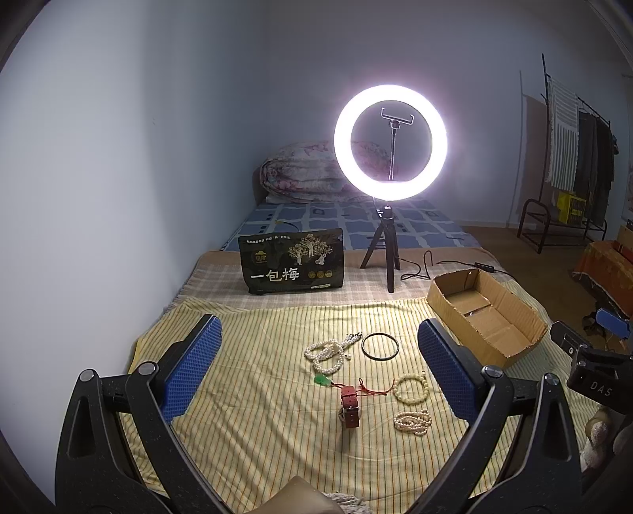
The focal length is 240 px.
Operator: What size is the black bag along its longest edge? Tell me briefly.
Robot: Roughly 0.236 m at its longest.
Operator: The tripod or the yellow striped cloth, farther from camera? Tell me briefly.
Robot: The tripod is more distant.
